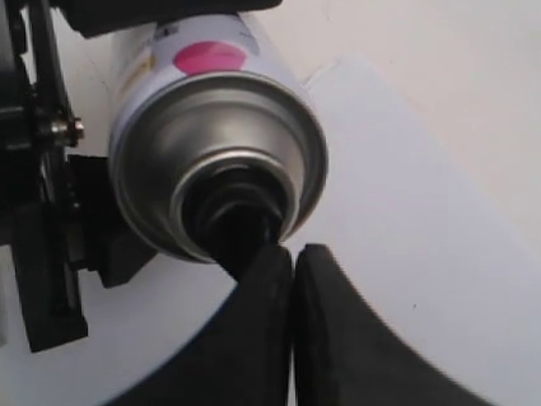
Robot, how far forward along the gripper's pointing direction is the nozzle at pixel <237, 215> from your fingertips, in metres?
approx. 0.03 m
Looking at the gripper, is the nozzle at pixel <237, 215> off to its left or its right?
left
